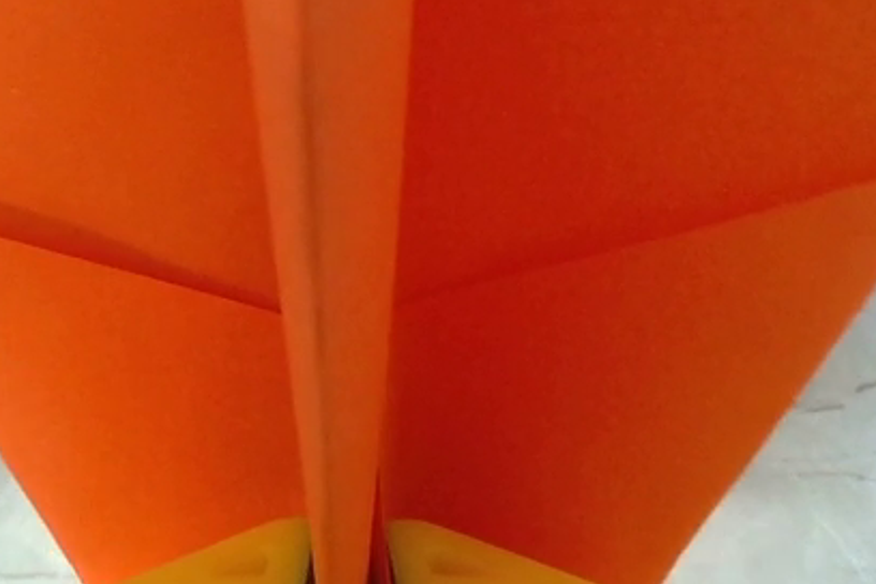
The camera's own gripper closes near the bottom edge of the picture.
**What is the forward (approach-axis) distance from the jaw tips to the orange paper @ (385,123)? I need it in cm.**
~1.8 cm

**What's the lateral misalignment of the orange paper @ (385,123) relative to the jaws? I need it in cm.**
right by 0.4 cm

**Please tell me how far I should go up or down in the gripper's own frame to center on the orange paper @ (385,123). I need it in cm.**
up by 4.4 cm

